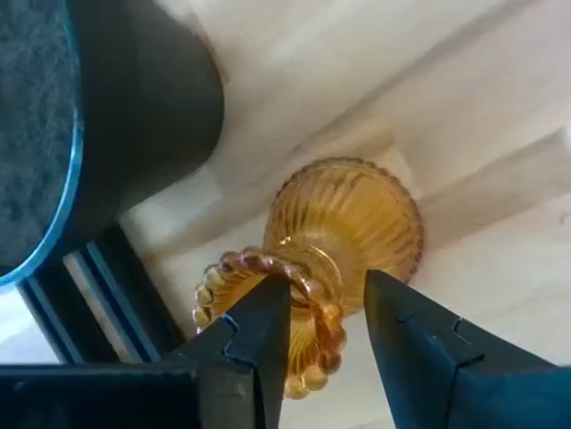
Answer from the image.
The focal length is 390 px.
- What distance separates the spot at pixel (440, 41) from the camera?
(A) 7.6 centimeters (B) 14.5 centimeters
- B
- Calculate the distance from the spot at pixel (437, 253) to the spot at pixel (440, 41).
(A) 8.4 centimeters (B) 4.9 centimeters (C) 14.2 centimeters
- A
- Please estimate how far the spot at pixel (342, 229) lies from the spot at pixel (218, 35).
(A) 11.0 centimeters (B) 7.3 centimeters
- A
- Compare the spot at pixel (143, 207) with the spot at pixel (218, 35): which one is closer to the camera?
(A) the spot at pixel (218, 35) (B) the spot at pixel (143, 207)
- A
